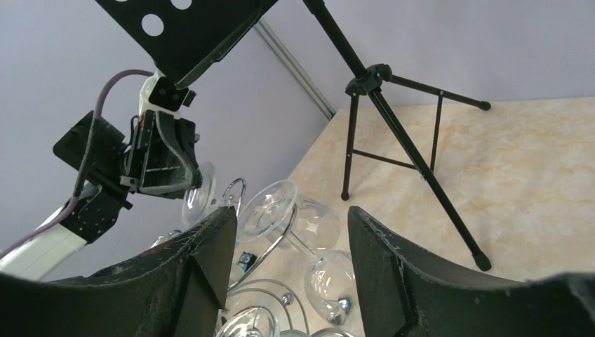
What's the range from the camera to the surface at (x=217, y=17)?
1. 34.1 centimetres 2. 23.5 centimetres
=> 1
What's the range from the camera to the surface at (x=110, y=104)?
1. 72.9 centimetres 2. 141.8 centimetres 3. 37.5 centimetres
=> 1
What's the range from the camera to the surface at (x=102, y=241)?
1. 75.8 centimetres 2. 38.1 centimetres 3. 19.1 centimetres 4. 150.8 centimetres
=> 1
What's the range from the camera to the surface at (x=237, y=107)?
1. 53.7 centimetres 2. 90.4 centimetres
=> 2
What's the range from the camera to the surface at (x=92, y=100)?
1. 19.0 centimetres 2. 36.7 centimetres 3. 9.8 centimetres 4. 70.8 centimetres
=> 4
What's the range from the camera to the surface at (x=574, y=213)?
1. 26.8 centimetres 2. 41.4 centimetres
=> 2
